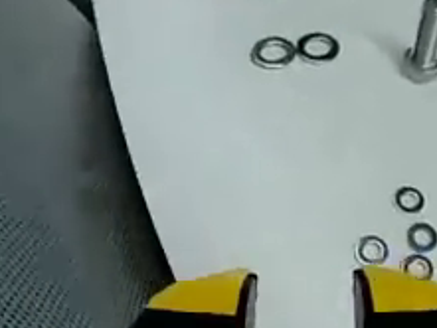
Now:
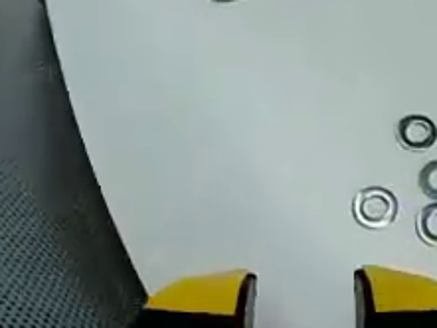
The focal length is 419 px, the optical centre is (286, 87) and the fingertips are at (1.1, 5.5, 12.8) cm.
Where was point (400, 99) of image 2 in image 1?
[396, 173]
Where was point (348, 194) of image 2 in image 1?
[350, 239]
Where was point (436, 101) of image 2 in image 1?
[424, 178]
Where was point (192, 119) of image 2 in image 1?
[231, 165]
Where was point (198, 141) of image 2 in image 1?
[234, 183]
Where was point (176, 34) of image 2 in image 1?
[220, 91]
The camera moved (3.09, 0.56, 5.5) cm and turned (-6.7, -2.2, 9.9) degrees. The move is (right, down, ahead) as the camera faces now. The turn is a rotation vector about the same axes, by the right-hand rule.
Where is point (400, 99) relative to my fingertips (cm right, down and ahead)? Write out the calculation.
In image 1: (396, 173)
Lens distortion: too large to triangulate
Depth by eye ≈ 20.2 cm
Right of the camera = (x - centre x) × depth / focal length = (400 - 286) × 20.2 / 419 = 5.5 cm
Down from the camera = (y - centre y) × depth / focal length = (99 - 87) × 20.2 / 419 = 0.6 cm
Offset = (right, down, depth) - fingertips = (5.5, 0.6, 20.2) - (1.1, 5.5, 12.8) = (4.4, -4.9, 7.4) cm
Would the fingertips close on that exact spot? no
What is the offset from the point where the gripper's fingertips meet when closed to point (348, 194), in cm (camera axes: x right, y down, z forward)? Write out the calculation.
In image 1: (350, 239)
Lens distortion: too large to triangulate
Depth by eye ≈ 17.9 cm
Right of the camera = (x - centre x) × depth / focal length = (348 - 286) × 17.9 / 419 = 2.6 cm
Down from the camera = (y - centre y) × depth / focal length = (194 - 87) × 17.9 / 419 = 4.6 cm
Offset = (right, down, depth) - fingertips = (2.6, 4.6, 17.9) - (1.1, 5.5, 12.8) = (1.5, -0.9, 5.1) cm
Would the fingertips close on that exact spot? no
